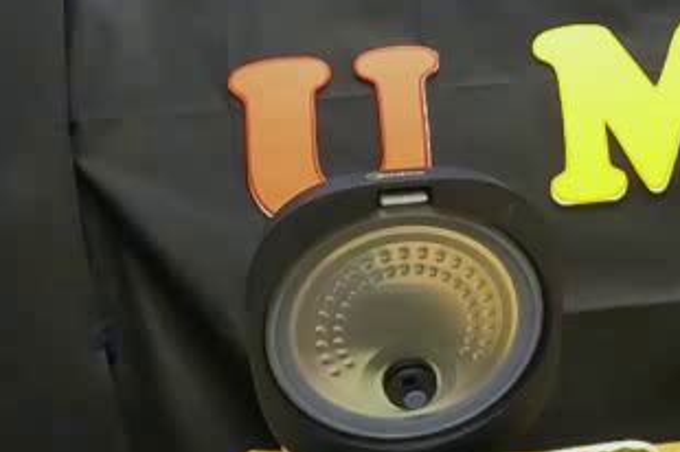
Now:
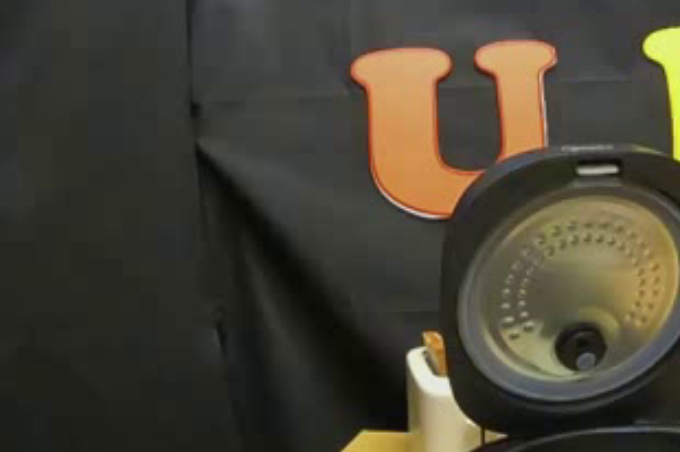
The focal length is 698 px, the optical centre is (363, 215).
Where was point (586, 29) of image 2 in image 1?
[472, 31]
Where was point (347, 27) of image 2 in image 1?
[225, 38]
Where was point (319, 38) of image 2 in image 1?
[197, 50]
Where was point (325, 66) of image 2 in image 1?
[203, 80]
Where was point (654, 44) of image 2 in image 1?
[544, 45]
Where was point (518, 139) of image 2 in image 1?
[400, 149]
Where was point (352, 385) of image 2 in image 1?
[237, 403]
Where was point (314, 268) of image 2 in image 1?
[197, 286]
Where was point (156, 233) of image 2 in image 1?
[37, 254]
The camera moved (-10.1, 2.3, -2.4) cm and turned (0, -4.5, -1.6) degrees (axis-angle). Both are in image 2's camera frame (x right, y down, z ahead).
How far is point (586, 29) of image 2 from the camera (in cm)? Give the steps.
Same point in image 1: (472, 31)
Lens distortion: too large to triangulate
Depth ≈ 104.8 cm
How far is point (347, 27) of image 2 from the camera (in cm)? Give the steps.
Same point in image 1: (225, 38)
Lens distortion: too large to triangulate
Depth ≈ 112.5 cm
